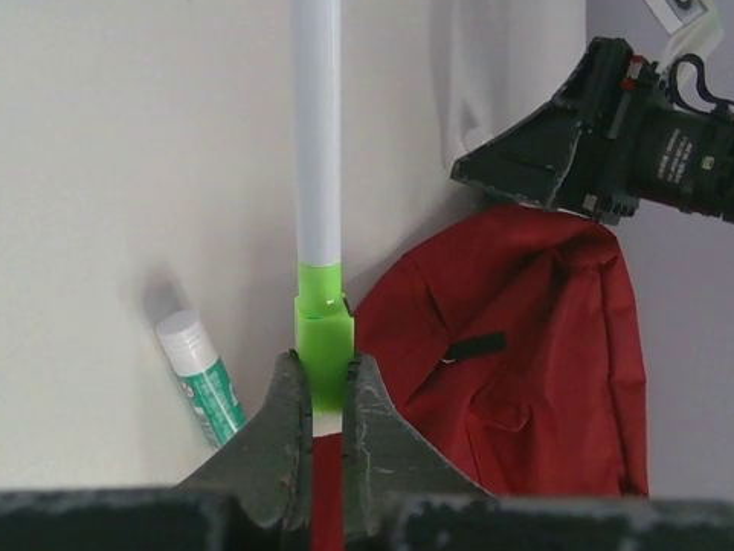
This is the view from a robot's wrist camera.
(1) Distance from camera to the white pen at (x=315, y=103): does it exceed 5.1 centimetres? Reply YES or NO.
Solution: YES.
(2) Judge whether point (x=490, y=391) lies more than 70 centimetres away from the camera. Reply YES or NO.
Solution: NO.
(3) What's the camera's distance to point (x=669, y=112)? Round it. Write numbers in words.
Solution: Thirty-nine centimetres.
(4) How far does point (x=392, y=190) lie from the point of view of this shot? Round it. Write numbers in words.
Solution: Forty centimetres.
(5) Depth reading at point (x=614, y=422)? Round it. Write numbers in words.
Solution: Fifty-six centimetres.
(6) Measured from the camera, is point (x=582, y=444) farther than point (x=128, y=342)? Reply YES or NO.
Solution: YES.
